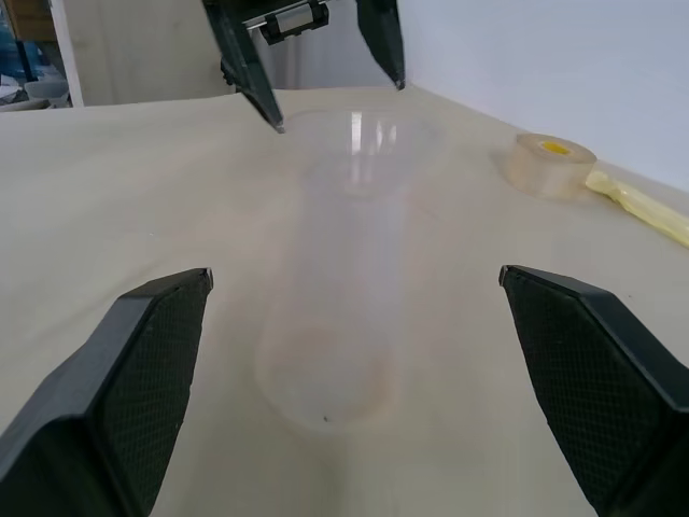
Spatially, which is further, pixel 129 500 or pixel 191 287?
pixel 191 287

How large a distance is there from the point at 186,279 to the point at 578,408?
0.256 feet

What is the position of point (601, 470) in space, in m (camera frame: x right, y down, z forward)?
(0.042, 0.034, 0.067)

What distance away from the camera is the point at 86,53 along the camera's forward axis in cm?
96.6

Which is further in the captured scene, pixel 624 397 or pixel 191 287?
pixel 191 287

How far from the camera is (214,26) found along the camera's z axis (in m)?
0.219

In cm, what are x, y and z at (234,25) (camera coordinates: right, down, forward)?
(-5.3, -11.8, 21.5)

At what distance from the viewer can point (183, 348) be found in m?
0.083

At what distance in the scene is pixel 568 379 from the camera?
0.075m

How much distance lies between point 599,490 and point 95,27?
1.207m

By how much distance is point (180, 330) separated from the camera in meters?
0.082

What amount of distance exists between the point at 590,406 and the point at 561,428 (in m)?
0.010

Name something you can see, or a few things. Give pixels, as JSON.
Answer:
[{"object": "bottle", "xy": [328, 335]}]

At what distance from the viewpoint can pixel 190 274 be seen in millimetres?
96

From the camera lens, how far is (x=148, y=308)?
0.233 ft

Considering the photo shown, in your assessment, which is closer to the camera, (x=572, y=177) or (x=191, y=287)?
(x=191, y=287)

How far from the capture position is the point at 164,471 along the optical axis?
7.2 centimetres
